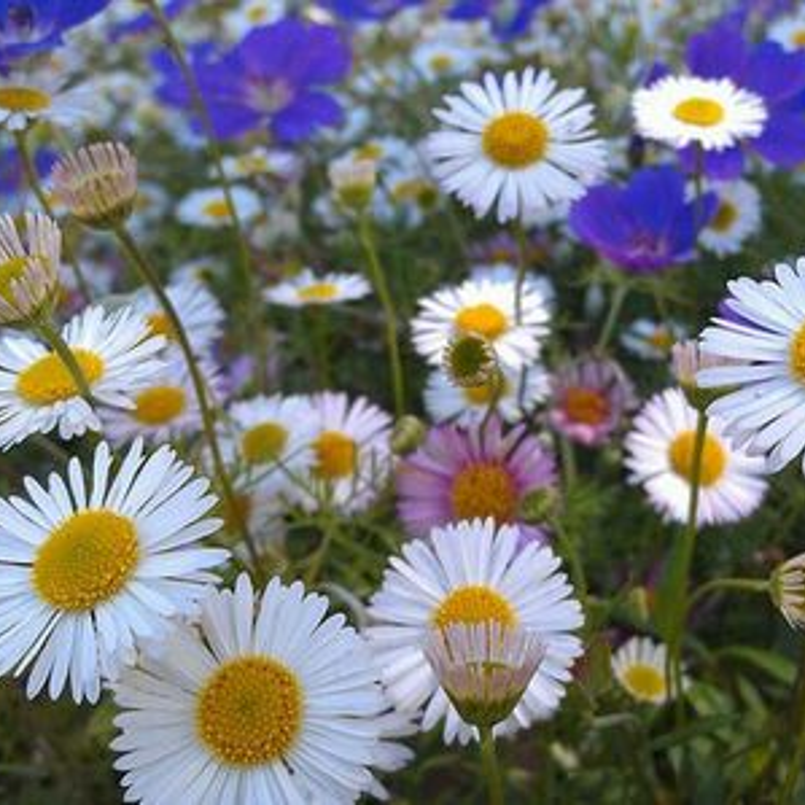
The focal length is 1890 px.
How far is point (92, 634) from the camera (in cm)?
14.9
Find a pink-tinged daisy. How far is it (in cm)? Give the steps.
Location: (472, 477)
Edge pixels: (399, 491), (553, 464)
Span in the image = sqrt((553 - 399)^2 + (491 - 464)^2) = 156 px
Physical span ≈ 1.7 cm
Depth = focal length * physical span / span in the image = 1890 * 1.7 / 156 = 20.6 cm
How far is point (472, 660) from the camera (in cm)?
14.5
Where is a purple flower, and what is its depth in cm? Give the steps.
Location: (267, 82)
Edge pixels: (160, 92), (348, 71)
Span in the image = sqrt((348 - 160)^2 + (92 - 71)^2) = 189 px
Physical span ≈ 2.8 cm
Depth = focal length * physical span / span in the image = 1890 * 2.8 / 189 = 28.0 cm
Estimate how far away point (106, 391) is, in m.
0.17
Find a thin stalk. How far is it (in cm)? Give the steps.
Location: (197, 386)
Edge pixels: (122, 224), (259, 566)
Span in the image = sqrt((259 - 122)^2 + (566 - 224)^2) = 368 px
Physical span ≈ 3.6 cm
Depth = focal length * physical span / span in the image = 1890 * 3.6 / 368 = 18.5 cm
